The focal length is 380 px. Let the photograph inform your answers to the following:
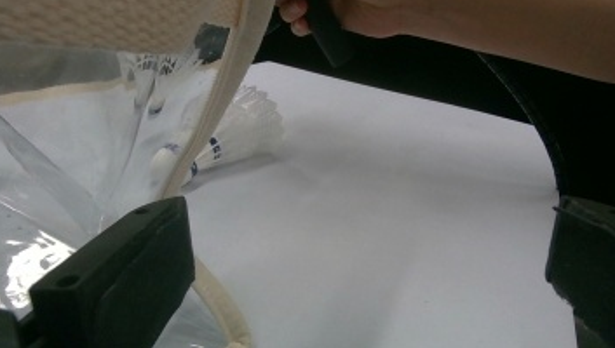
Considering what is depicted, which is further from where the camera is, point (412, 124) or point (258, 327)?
point (412, 124)

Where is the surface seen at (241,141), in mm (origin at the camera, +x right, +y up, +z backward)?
(-53, 26, -314)

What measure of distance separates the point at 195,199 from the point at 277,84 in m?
0.332

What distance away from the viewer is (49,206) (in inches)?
9.79

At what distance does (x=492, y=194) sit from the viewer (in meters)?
0.333

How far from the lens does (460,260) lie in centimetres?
24.2

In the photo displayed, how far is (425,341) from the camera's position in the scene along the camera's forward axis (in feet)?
0.589

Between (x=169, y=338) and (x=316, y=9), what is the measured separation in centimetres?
25.8

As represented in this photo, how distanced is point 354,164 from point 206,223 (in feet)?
0.513

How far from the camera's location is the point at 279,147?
365 mm

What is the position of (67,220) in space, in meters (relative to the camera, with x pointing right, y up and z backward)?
(-0.146, -0.028, -0.238)

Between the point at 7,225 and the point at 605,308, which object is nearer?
the point at 605,308

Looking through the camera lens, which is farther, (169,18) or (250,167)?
(250,167)

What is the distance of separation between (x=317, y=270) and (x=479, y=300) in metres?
0.095

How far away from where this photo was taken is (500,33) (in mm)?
270

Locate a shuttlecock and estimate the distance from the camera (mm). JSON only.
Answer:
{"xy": [225, 140], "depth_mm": 300}

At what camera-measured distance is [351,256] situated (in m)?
0.233

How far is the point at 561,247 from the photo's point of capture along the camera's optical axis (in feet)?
0.270
